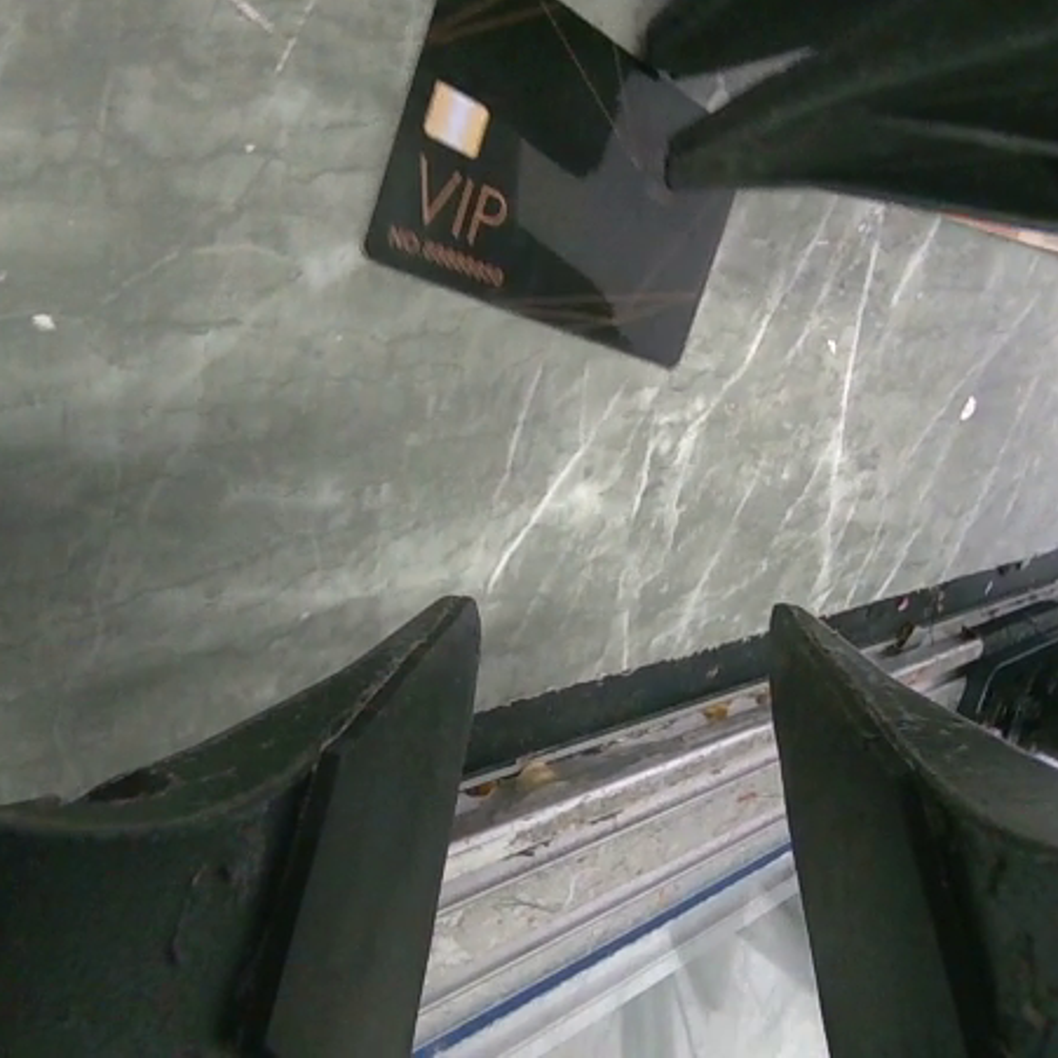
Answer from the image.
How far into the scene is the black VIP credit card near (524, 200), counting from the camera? 16.9 cm
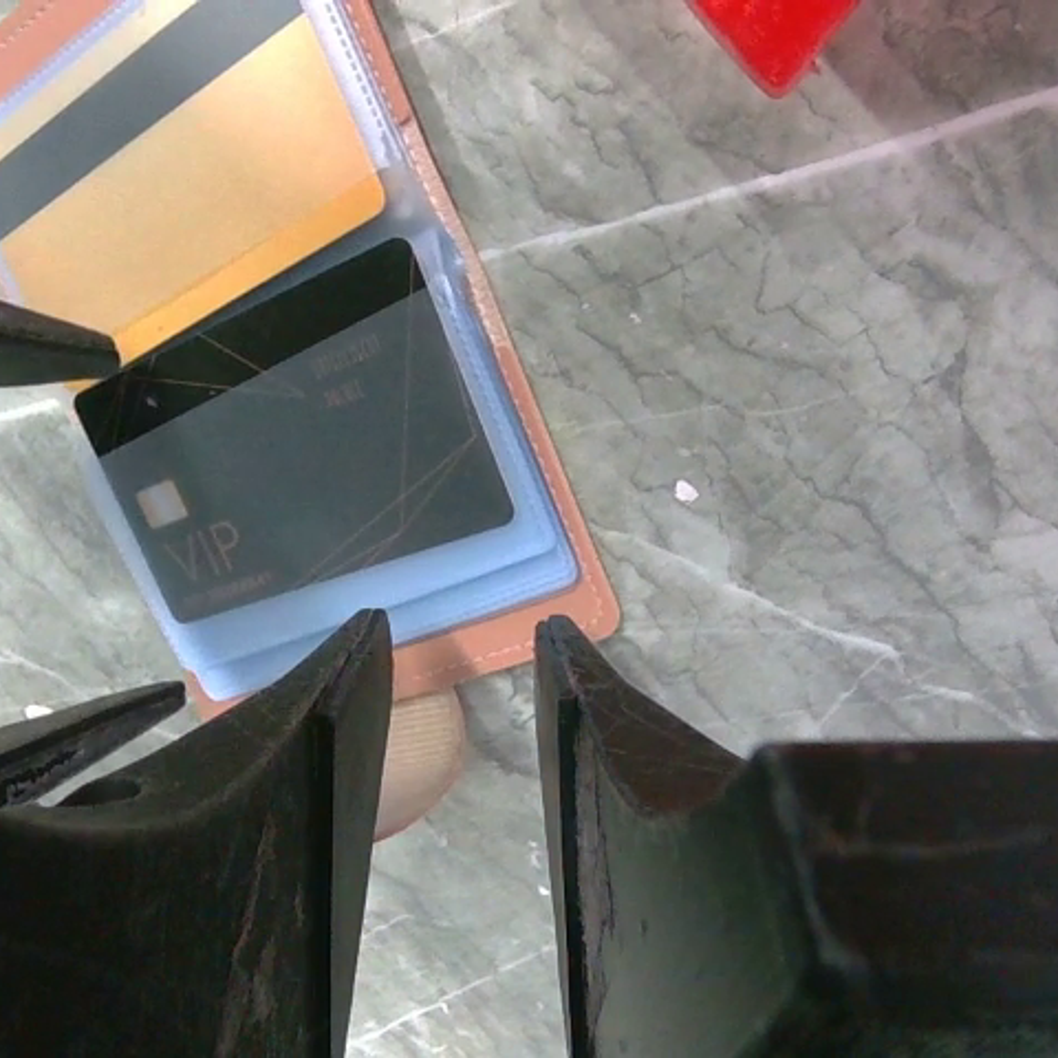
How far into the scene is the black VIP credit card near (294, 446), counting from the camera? 16.8 cm
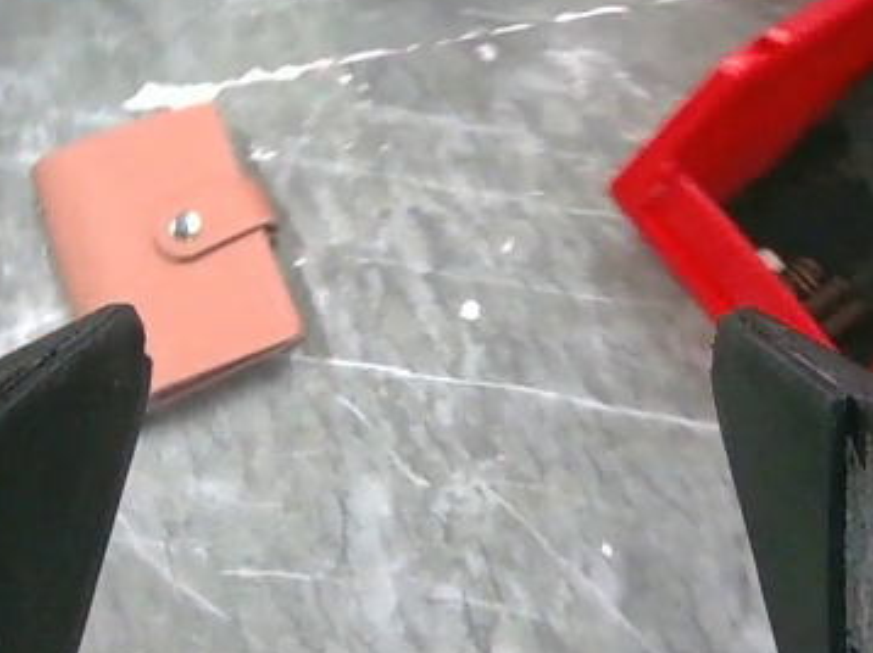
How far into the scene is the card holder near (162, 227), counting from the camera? 34.9 cm
